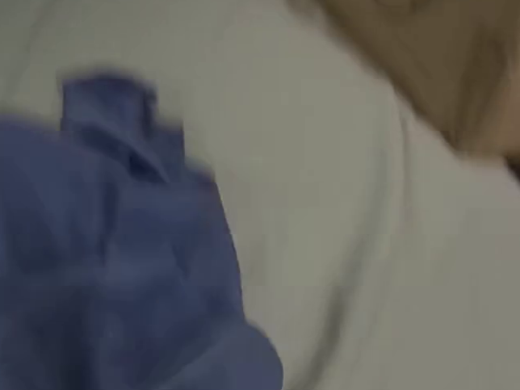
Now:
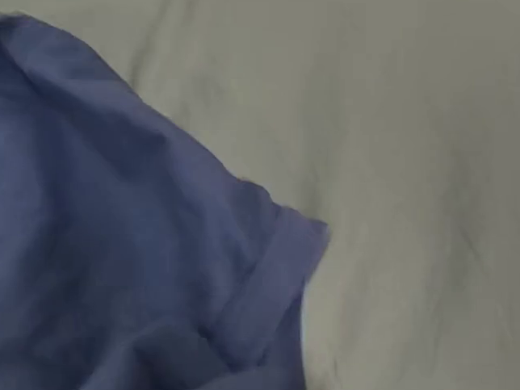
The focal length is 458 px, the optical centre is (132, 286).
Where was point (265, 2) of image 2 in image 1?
[422, 358]
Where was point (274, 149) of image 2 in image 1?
out of view
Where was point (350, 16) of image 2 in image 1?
out of view
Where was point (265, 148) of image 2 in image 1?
out of view
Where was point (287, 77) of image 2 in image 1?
out of view
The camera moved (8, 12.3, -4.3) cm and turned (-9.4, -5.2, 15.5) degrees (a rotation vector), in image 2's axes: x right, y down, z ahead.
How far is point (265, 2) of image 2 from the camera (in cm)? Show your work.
In image 1: (422, 358)
Lens distortion: too large to triangulate
Depth ≈ 21.8 cm
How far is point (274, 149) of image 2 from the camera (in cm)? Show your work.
In image 1: out of view, so can't triangulate
Depth ≈ 18.8 cm
